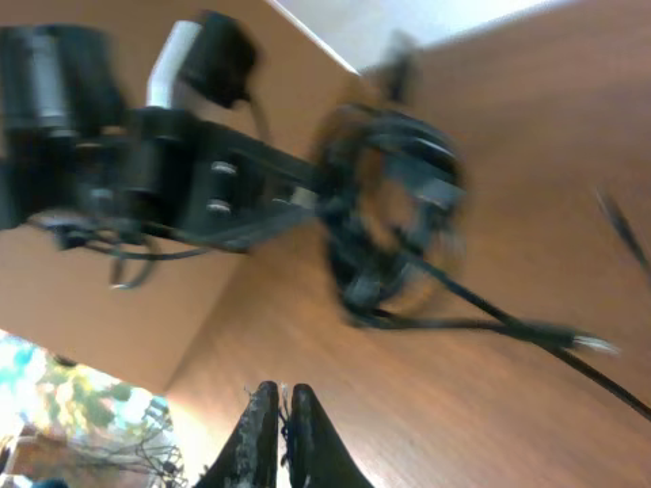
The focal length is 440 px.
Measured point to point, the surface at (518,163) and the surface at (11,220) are 45.2 cm apart.
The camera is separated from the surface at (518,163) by 47.2 cm.
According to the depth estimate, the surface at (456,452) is 36.0 cm from the camera.
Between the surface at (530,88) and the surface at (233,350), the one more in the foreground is the surface at (530,88).
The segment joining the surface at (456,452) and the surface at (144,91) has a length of 76.3 cm.
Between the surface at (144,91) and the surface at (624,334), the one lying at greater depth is the surface at (144,91).
